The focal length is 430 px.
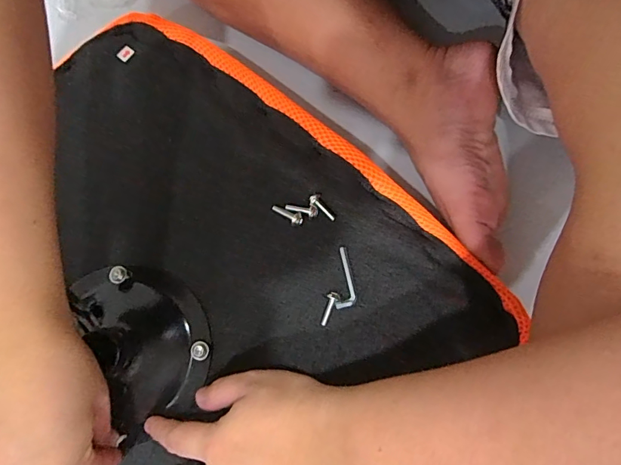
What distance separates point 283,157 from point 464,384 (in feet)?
0.738

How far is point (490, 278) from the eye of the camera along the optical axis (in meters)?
0.319

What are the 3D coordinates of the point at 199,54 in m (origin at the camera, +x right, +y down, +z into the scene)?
(-0.095, -0.153, 0.370)

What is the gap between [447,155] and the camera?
35.3 cm

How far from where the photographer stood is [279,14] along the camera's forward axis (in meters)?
0.361

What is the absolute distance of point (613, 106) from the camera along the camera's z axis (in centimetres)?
17.6

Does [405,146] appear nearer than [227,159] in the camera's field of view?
No

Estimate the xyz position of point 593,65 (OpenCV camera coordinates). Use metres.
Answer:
(0.124, -0.073, 0.189)

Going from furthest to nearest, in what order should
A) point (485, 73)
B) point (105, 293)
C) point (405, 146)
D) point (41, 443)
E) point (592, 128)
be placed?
point (405, 146), point (485, 73), point (105, 293), point (41, 443), point (592, 128)

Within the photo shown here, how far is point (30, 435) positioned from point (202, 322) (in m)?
0.128

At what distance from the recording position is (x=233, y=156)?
1.151ft

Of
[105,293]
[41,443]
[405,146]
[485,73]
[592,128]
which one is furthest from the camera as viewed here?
[405,146]

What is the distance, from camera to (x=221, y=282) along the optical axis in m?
0.328

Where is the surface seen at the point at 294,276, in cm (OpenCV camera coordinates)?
(-1.2, 3.4, 32.7)

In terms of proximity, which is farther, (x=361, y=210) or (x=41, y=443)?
(x=361, y=210)

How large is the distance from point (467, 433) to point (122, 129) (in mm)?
331

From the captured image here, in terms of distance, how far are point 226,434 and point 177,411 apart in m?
0.074

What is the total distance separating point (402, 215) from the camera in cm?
33.3

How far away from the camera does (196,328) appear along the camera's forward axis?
32.0cm

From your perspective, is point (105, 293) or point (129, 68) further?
point (129, 68)

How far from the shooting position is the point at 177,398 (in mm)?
303

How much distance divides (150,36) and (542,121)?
33.5cm

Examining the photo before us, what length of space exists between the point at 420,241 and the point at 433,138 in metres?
0.094
